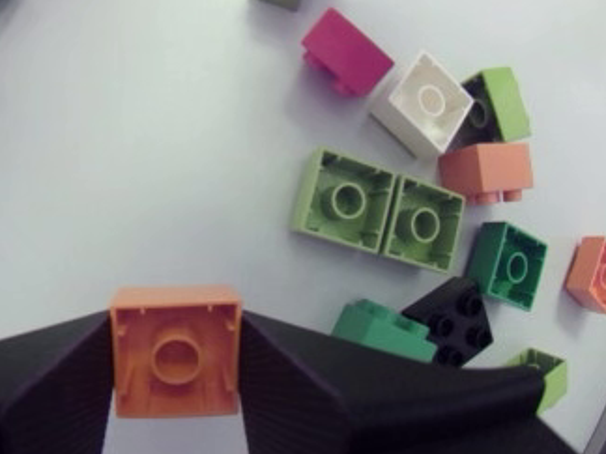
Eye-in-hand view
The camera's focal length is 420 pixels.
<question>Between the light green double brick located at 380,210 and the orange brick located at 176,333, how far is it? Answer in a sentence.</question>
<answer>A straight line from the orange brick located at 176,333 to the light green double brick located at 380,210 would be 3.7 in long.</answer>
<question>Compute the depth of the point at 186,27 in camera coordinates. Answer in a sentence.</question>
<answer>The distance from the camera to the point at 186,27 comes out to 6.4 in.</answer>
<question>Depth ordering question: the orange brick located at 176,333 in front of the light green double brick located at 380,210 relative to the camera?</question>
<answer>Yes</answer>
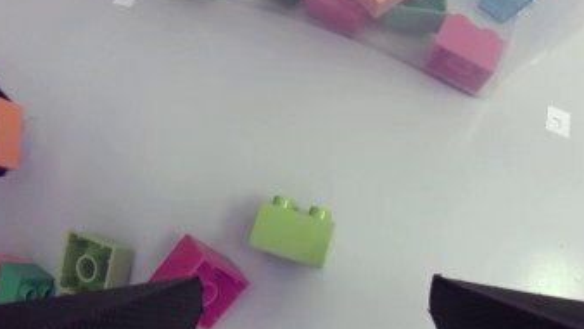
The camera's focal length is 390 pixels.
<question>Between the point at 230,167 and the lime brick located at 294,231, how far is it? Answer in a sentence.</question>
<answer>A straight line from the lime brick located at 294,231 to the point at 230,167 would be 2.3 in long.</answer>
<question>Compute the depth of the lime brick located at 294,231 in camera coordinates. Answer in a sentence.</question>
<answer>The distance from the camera to the lime brick located at 294,231 comes out to 6.0 in.</answer>
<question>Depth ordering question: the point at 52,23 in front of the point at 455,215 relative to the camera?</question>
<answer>No</answer>
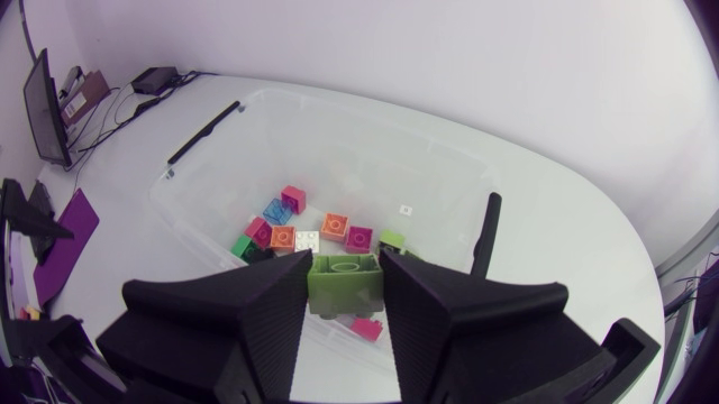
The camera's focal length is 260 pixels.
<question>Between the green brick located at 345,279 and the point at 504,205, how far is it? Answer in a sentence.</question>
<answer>A straight line from the point at 504,205 to the green brick located at 345,279 would be 15.6 in long.</answer>
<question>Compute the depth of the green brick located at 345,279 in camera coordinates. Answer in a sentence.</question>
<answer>The distance from the camera to the green brick located at 345,279 comes out to 3.7 in.</answer>
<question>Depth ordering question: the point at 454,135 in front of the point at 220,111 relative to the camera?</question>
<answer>Yes</answer>
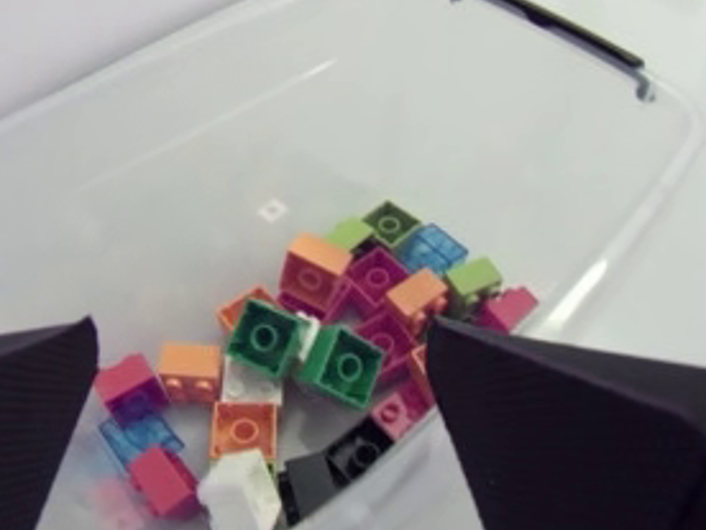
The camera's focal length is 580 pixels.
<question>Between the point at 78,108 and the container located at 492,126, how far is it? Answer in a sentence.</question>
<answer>A straight line from the container located at 492,126 to the point at 78,108 would be 8.2 in long.</answer>
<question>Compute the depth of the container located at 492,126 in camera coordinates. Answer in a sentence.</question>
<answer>The distance from the camera to the container located at 492,126 comes out to 11.8 in.</answer>
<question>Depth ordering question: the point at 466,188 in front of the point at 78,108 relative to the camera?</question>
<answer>No</answer>
